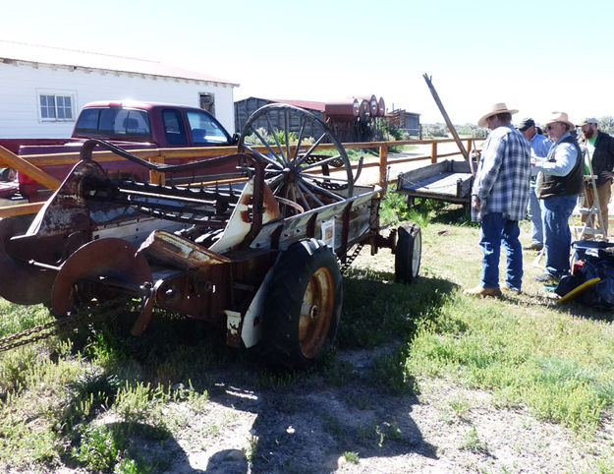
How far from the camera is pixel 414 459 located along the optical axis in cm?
269

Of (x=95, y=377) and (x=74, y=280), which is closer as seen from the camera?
(x=74, y=280)

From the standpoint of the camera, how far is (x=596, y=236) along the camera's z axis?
26.0 feet

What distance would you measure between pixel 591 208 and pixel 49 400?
19.6 feet

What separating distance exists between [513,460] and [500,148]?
322cm

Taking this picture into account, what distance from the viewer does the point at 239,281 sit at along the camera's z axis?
3359mm

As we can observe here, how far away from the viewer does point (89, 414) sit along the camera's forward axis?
2.90 m

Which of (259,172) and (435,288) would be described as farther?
(435,288)

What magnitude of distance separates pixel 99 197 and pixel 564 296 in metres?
4.21

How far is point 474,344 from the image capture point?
3980 mm

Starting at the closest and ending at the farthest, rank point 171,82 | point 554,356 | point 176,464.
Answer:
point 176,464, point 554,356, point 171,82

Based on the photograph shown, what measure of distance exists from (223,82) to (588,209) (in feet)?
51.9

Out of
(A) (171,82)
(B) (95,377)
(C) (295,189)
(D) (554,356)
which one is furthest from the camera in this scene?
(A) (171,82)

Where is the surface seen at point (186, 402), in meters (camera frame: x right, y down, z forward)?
(-0.70, 0.95, 3.08)

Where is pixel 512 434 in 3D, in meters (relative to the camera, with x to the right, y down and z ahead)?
(1.12, 1.08, 2.93)

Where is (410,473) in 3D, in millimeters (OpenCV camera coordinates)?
(496, 1136, 2574)

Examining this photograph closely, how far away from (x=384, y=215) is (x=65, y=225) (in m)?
6.61

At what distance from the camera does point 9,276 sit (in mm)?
2980

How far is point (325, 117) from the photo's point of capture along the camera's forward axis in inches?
1283

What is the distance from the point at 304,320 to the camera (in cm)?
361

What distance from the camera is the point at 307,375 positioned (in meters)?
3.49

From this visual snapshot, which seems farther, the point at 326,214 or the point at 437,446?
the point at 326,214

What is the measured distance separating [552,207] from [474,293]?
146cm
